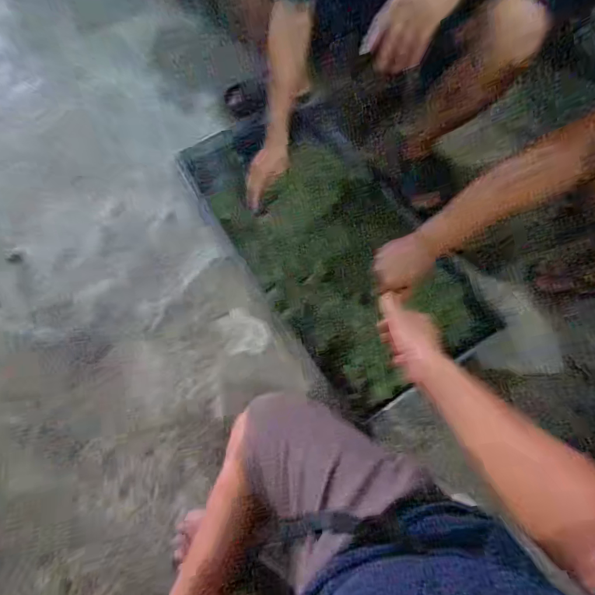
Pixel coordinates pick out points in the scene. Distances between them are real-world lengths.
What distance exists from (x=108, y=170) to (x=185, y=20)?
0.609m

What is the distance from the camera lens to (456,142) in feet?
2.621

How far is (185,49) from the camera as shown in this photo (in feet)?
4.459

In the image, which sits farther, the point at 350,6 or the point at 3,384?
the point at 3,384

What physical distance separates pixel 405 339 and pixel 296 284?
1.171ft

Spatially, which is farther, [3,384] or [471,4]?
[3,384]

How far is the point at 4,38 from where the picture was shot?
57.62 inches

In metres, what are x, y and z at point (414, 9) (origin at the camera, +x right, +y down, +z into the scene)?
(0.168, -0.415, 0.569)

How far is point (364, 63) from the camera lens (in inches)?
31.59

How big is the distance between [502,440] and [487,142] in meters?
0.587

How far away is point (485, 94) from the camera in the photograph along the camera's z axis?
724 mm

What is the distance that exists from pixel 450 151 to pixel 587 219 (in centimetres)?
28.7

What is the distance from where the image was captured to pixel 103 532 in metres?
0.697

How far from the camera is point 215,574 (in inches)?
21.26

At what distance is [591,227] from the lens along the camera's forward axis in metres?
0.652

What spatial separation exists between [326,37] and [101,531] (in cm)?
102.9

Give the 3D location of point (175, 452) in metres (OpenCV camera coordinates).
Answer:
(-0.235, 0.299, 0.757)

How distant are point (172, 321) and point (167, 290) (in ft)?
0.312

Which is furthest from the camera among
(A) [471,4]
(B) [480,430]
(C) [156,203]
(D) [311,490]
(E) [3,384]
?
(C) [156,203]

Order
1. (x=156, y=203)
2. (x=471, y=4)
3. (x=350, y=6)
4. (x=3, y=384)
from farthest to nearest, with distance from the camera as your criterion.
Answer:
(x=156, y=203)
(x=3, y=384)
(x=350, y=6)
(x=471, y=4)

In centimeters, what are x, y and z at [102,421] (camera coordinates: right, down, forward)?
(-38.3, 24.3, 77.0)

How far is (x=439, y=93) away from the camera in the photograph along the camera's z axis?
0.770 m

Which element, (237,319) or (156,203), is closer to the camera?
(237,319)
